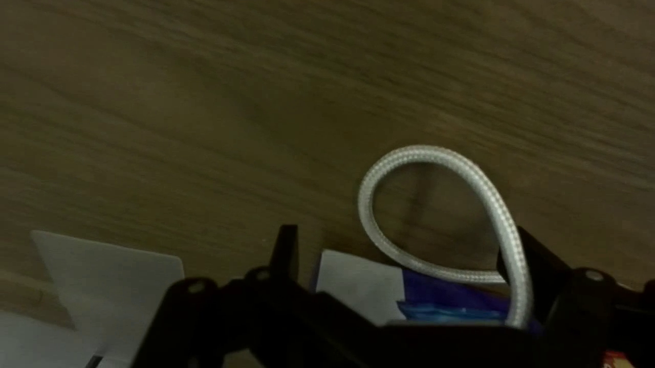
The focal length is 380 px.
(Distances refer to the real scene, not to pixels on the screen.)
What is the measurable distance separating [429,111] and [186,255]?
16.1cm

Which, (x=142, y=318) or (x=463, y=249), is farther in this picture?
(x=142, y=318)

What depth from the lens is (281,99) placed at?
0.152 meters

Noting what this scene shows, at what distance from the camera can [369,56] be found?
0.136m

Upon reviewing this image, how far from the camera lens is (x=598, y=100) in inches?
5.22

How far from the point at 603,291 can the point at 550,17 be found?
8.5cm

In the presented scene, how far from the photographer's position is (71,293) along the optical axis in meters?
0.265

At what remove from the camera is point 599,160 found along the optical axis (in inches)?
5.76

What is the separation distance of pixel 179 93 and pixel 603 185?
0.584 ft

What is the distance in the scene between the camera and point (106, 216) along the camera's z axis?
212 millimetres

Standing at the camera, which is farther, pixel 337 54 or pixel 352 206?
pixel 352 206

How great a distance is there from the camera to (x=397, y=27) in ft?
0.422

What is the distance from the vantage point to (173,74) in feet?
0.500

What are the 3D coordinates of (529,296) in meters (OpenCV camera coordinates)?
(0.073, 0.040, 0.136)

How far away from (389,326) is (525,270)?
80 mm

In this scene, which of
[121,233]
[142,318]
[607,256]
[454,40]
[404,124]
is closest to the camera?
[454,40]

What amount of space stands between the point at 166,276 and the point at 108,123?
0.107m

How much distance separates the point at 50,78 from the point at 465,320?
0.216 m

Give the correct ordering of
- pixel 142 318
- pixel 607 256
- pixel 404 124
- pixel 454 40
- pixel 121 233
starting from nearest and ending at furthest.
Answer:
pixel 454 40 → pixel 404 124 → pixel 607 256 → pixel 121 233 → pixel 142 318

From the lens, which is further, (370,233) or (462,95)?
(370,233)

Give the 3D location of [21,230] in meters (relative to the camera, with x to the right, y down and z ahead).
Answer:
(-0.188, 0.027, 0.230)

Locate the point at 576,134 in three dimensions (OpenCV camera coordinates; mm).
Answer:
(93, -19, 142)

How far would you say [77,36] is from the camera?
148 mm
